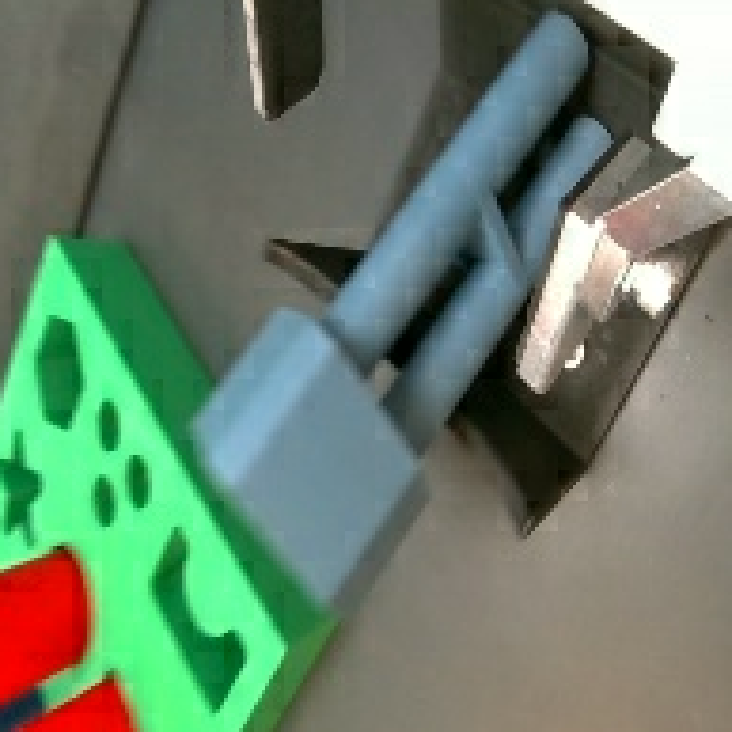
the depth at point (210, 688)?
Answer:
Maybe 0.295 metres.
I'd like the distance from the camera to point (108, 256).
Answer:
Roughly 0.365 metres from the viewpoint.
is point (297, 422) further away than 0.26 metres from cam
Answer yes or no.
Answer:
No.
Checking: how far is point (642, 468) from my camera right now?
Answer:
It's roughly 0.224 metres from the lens.
